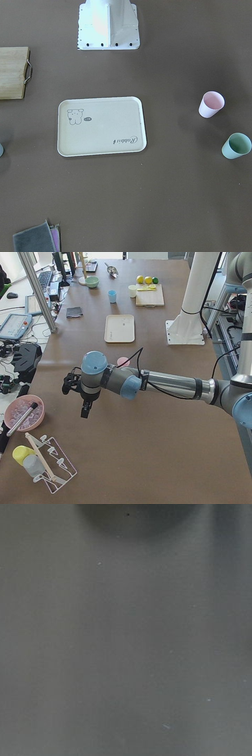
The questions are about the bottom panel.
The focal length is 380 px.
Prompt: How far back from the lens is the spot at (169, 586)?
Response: 37.5 cm

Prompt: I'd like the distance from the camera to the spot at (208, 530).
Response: 37.7 cm

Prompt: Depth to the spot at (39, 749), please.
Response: 37.3 cm

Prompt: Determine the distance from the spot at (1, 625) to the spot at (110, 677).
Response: 12.9 cm

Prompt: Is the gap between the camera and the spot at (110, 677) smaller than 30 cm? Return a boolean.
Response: false

